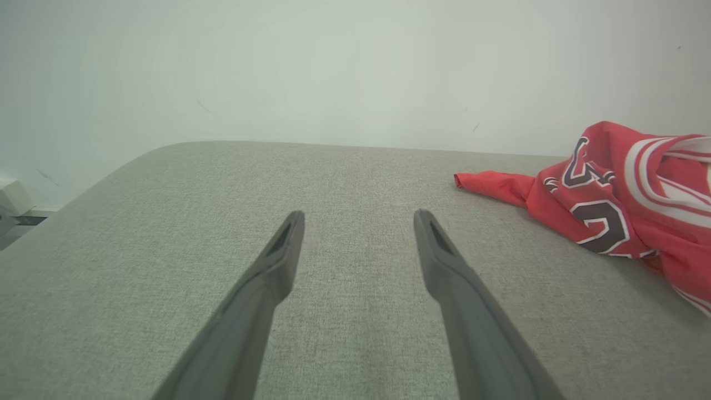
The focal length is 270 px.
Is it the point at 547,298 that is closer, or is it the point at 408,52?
the point at 547,298

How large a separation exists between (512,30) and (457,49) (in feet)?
0.345

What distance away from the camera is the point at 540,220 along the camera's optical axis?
0.261m

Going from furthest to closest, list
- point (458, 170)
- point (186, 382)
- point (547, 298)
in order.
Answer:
point (458, 170)
point (547, 298)
point (186, 382)

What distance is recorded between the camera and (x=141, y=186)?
0.312 metres

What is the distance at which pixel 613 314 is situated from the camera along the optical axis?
0.192m

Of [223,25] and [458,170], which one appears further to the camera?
[223,25]

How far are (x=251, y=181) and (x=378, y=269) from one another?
0.641ft

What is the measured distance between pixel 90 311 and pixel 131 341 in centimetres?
4.7

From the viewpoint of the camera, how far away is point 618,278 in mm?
216

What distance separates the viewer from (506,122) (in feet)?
1.898

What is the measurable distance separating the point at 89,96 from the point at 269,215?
609mm

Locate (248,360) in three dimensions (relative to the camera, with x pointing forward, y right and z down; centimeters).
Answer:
(6.2, -2.6, 3.5)

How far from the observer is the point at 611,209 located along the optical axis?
0.217 m

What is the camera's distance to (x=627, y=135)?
22.5 centimetres

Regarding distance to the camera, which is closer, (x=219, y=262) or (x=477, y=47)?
(x=219, y=262)

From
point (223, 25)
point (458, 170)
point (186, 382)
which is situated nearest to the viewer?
point (186, 382)

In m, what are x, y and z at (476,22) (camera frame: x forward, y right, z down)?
(0.481, 0.222, -0.351)

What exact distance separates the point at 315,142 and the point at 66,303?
1.593 feet

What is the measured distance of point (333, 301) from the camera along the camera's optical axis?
193 millimetres

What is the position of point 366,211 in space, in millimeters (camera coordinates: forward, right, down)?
(274, 11, 0)

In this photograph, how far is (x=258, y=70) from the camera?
0.522 meters

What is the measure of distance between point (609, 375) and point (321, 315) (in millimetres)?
190
